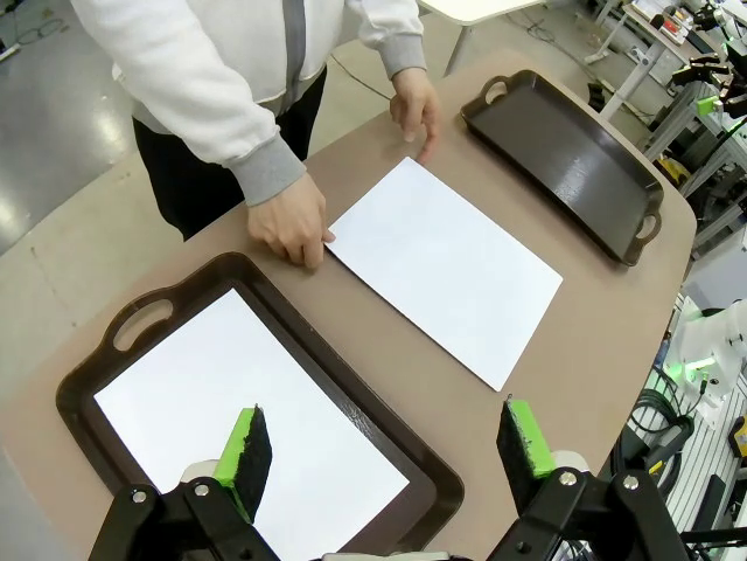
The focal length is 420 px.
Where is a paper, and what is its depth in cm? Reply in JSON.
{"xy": [416, 242], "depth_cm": 56.0}
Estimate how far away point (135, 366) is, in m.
0.416
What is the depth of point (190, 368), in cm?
43.0
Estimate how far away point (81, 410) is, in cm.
37.9
